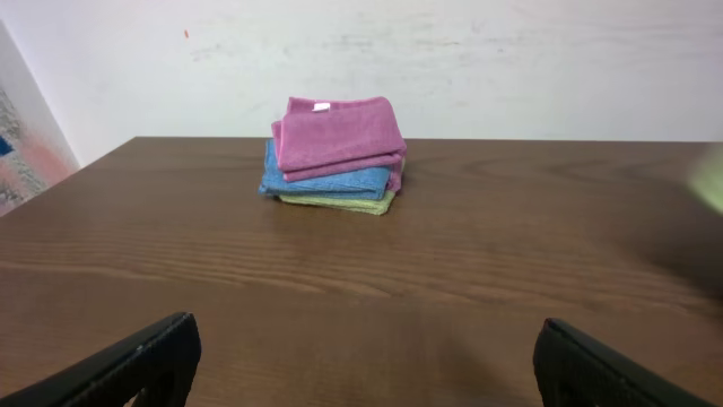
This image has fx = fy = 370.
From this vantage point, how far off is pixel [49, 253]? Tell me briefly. Roughly 40.8 cm from the viewpoint.
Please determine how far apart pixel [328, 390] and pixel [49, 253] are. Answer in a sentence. It comes to 37.1 cm.
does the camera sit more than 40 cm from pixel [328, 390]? no
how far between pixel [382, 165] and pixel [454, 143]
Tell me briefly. Just about 22.2 cm.
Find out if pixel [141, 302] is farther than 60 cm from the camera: no
